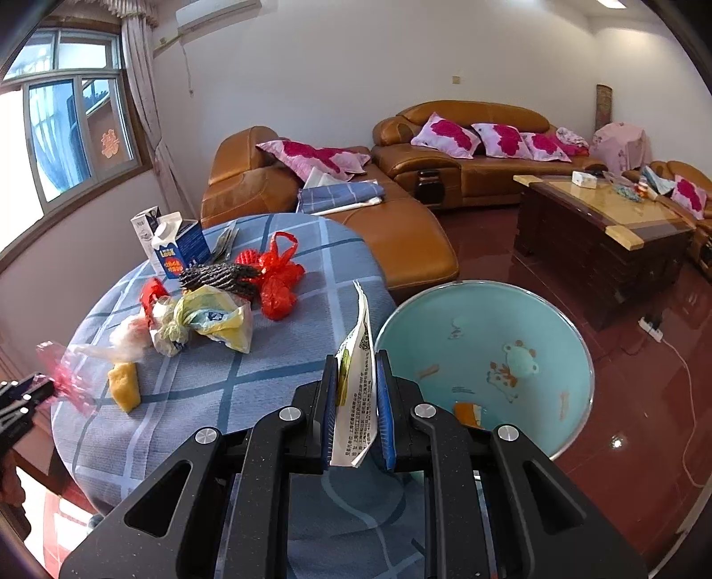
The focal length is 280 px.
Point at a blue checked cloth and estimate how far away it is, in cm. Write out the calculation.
Pixel: (315, 200)
Endpoints: (297, 203), (382, 189)
Apparent size = sqrt((382 - 297)**2 + (203 - 189)**2) = 86 px
Actual size ~ 37.9 cm
Distance = focal length * actual size / apparent size = 280 * 37.9 / 86 = 123.4 cm
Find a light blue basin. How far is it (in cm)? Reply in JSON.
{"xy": [490, 344], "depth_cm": 33.5}
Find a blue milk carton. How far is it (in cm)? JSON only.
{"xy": [179, 244], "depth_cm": 38.9}
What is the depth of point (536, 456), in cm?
5.0
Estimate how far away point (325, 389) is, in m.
0.091
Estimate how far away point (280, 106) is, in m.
2.067
